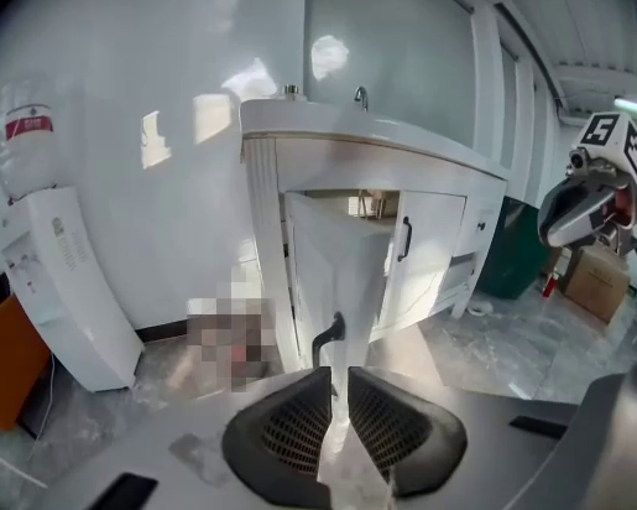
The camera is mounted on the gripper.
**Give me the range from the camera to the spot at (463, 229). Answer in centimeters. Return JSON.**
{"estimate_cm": 55.2}

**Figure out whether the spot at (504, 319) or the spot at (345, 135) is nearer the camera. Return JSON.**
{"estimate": "spot at (345, 135)"}

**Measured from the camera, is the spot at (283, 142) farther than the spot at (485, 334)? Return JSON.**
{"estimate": false}

